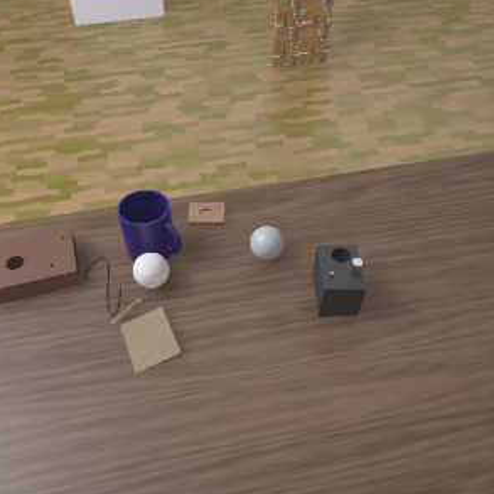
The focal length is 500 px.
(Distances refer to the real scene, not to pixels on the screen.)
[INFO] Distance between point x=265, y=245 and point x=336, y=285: 141 mm
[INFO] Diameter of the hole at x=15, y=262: 29 mm
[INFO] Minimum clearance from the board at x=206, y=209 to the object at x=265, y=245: 76 mm
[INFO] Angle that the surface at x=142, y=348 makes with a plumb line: 80 degrees
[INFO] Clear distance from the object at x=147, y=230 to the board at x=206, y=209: 38 mm
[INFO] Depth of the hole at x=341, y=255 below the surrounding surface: 19 mm
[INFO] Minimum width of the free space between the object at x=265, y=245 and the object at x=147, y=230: 113 mm
